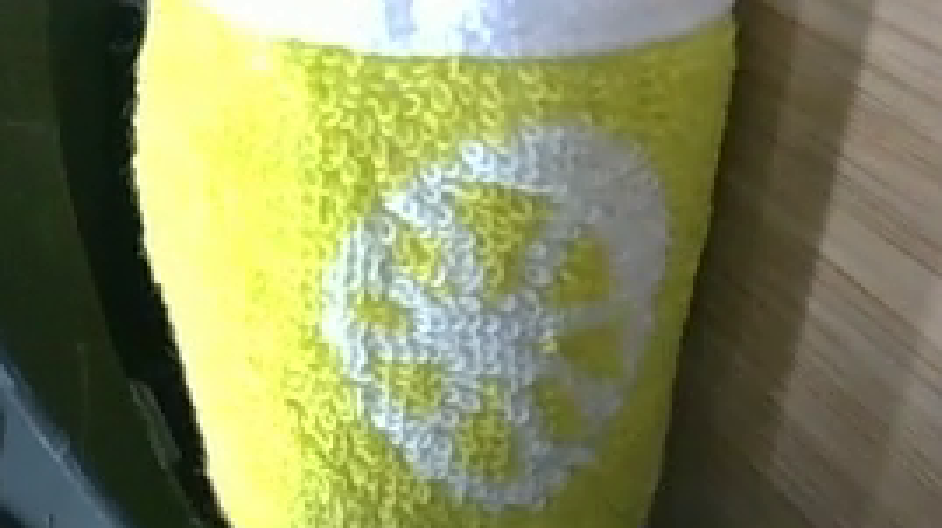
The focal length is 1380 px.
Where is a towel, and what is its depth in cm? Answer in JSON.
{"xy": [442, 40], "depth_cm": 10.1}
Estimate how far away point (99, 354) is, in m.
0.178
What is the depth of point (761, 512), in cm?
12.9
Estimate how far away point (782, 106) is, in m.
0.114
